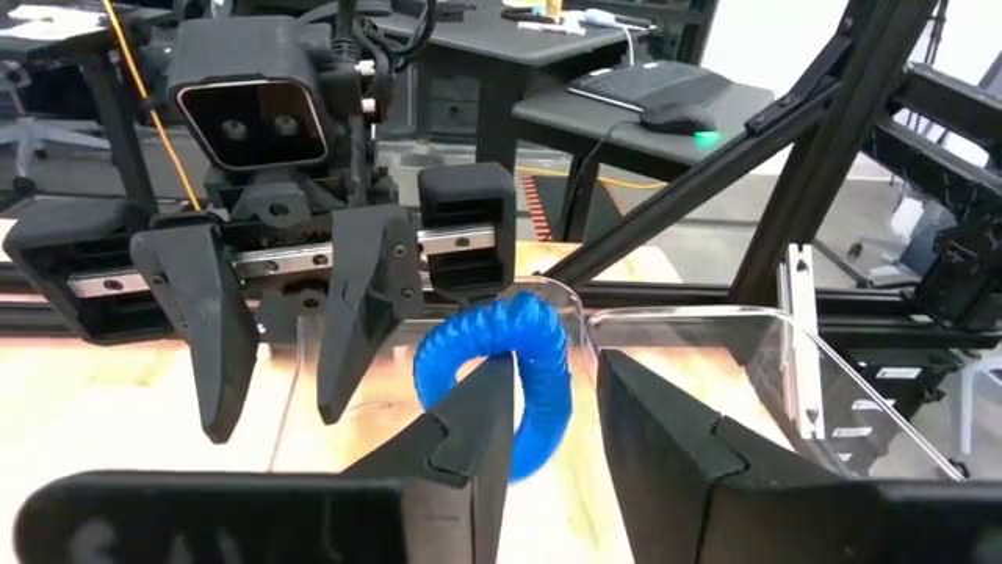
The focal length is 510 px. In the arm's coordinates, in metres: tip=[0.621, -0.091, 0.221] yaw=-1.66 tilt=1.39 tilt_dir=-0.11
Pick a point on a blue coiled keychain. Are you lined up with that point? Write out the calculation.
Blue coiled keychain: pixel (544, 376)
Where the gripper would land if lowered straight down: (542, 423)
Offset right in the picture ≈ 0.000 m
Offset up in the picture ≈ 0.005 m
Picture right, in the arm's axes = (cos(yaw), sin(yaw)) = (cos(-1.66), sin(-1.66)) = (-0.089, -0.996)
Picture up, in the arm's axes = (-sin(yaw), cos(yaw)) = (0.996, -0.089)
Move = offset right * picture right + offset up * picture up = 0.000 * (-0.089, -0.996) + 0.005 * (0.996, -0.089) = (0.005, 0.000) m
Target = tip + move = (0.621, -0.091) + (0.005, 0.000) = (0.626, -0.091) m
Distance to move = sqrt(0.005^2 + 0.000^2) = 0.005 m
Lined up (within 0.02 m)? 0.005 < 0.02, so yes
